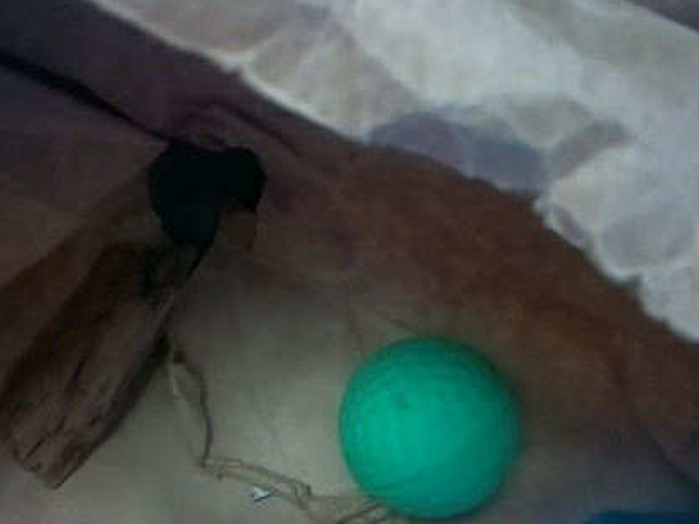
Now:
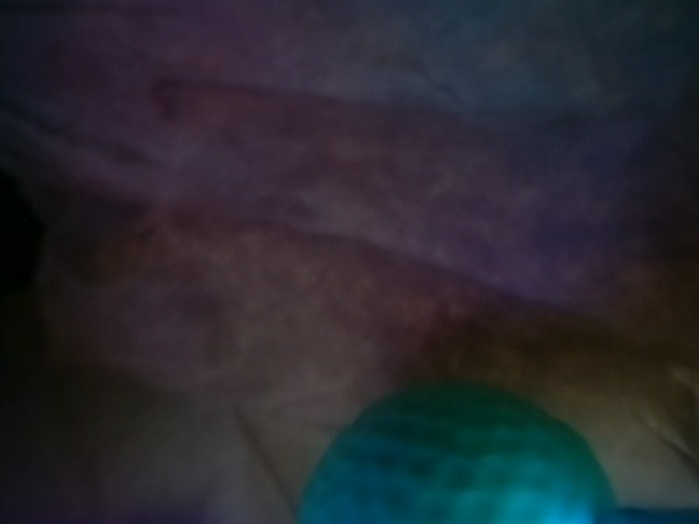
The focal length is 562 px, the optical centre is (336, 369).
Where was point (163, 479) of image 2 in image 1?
[295, 332]
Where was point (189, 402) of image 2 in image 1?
[320, 291]
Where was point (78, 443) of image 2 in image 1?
[251, 301]
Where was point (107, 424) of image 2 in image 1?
[270, 294]
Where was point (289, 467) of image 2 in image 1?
[369, 343]
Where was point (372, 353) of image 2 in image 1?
[434, 285]
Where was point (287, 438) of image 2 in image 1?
[372, 326]
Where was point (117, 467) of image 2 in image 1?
[270, 319]
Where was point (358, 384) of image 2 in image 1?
[422, 302]
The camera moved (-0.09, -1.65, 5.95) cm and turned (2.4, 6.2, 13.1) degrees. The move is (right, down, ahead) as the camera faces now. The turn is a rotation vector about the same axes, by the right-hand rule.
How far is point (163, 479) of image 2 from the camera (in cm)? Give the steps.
In image 1: (295, 332)
Lens distortion: small
Corrected for the turn = (295, 332) rotated by (-2.4, -6.2, -13.1) degrees = (229, 372)
Shift in y = 372 − 479 = -107 px
Pixels from centre = 372 − 369 = 3 px
Depth = (focal length × move down − pixels from centre × move ahead) / shift = (562 × (-1.65) − 3 × 5.95) / (-107) = (-927.3 − 17.85) / (-107) = -945.15 / (-107) = 8.8 cm
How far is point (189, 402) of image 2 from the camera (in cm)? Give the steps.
In image 1: (320, 291)
Lens distortion: small
Corrected for the turn = (320, 291) rotated by (-2.4, -6.2, -13.1) degrees = (245, 327)
Shift in y = 327 − 402 = -75 px
Pixels from centre = 327 − 369 = -42 px
Depth = (focal length × move down − pixels from centre × move ahead) / shift = (562 × (-1.65) − (-42) × 5.95) / (-75) = (-927.3 − (-249.9)) / (-75) = -677.4 / (-75) = 9.0 cm
